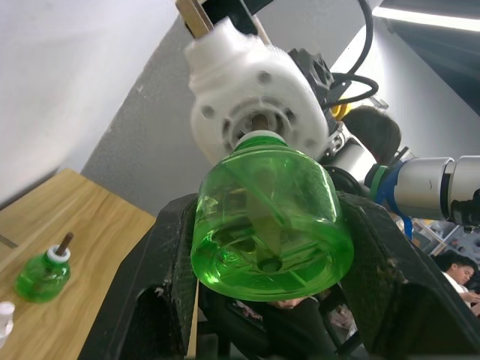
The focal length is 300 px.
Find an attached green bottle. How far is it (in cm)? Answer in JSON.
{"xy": [43, 277], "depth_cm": 30.2}
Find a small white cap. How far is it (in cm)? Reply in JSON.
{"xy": [55, 258], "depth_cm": 30.4}
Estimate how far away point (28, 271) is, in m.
0.301
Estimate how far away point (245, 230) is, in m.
0.073
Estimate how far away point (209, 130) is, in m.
0.133
